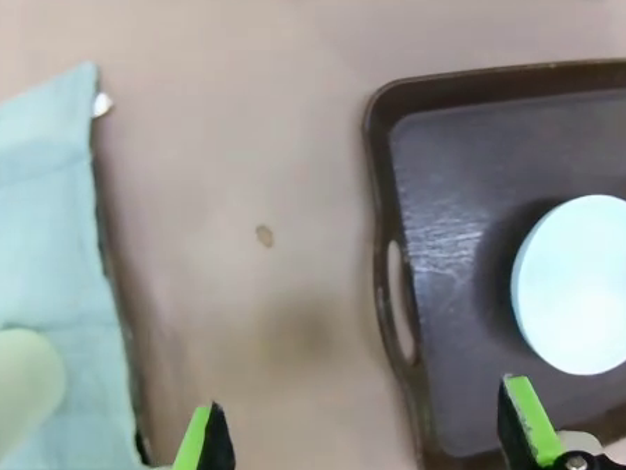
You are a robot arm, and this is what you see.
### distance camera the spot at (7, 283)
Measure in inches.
It's 11.3 in away.

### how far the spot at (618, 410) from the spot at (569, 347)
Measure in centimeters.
11.4 cm or so.

